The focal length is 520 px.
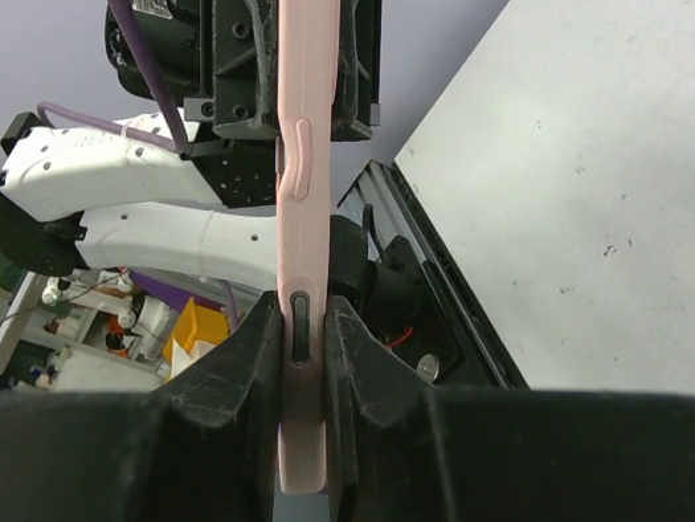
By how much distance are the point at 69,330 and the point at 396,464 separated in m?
3.24

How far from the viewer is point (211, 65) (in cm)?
20.3

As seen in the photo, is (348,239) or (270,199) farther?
(348,239)

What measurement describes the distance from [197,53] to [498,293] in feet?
1.03

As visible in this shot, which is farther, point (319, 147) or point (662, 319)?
point (662, 319)

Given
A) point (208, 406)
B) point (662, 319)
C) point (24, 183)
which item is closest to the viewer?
point (208, 406)

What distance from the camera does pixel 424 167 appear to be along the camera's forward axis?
64.3 cm

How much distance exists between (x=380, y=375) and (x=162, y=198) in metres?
0.33

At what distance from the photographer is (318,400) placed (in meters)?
0.13

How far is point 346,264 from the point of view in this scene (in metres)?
0.46

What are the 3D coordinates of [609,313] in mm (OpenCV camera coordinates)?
(177, 35, 363)

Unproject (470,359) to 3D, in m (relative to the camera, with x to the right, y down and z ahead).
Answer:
(0.104, 0.083, 0.452)

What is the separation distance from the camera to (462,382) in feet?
1.48

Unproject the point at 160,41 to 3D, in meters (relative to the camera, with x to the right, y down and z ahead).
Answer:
(-0.095, -0.112, 0.256)

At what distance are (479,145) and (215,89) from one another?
0.42m

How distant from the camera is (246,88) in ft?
0.60

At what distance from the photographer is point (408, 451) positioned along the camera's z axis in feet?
0.14

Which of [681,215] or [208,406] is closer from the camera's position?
[208,406]

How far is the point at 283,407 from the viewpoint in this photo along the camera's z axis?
124mm

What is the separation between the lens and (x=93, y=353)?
2.87m

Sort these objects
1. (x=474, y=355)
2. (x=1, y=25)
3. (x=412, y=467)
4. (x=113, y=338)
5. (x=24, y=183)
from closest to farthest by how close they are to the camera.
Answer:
1. (x=412, y=467)
2. (x=24, y=183)
3. (x=474, y=355)
4. (x=1, y=25)
5. (x=113, y=338)

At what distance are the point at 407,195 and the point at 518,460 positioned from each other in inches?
24.96

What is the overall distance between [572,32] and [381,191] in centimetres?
29.0
